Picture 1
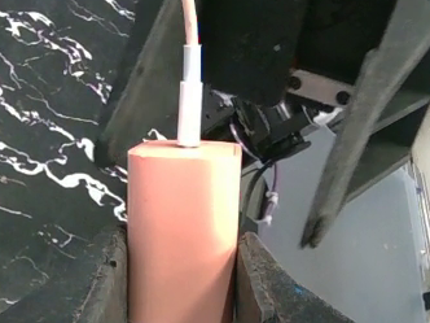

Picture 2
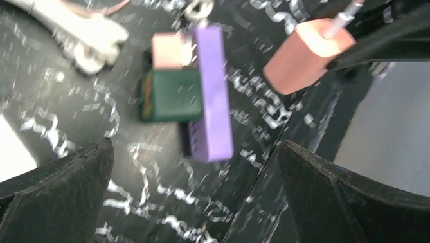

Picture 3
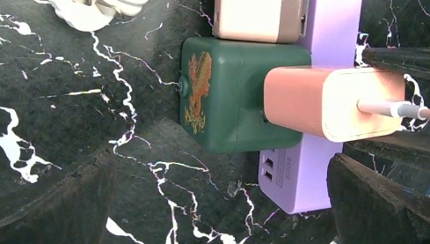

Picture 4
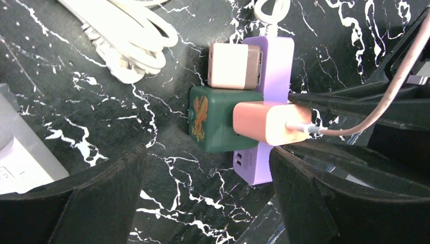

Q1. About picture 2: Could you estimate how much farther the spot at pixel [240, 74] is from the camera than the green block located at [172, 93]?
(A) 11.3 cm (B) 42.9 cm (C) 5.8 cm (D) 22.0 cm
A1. A

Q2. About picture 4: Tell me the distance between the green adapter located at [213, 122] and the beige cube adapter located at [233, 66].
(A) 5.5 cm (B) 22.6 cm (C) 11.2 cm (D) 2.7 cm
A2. A

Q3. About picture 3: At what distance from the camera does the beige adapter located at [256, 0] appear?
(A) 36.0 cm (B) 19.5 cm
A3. B

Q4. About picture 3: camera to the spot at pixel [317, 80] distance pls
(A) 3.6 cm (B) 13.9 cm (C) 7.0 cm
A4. B

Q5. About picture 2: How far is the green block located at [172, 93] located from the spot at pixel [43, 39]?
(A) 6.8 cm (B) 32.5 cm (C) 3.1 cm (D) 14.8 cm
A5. D

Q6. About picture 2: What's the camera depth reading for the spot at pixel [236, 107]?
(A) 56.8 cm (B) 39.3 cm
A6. B

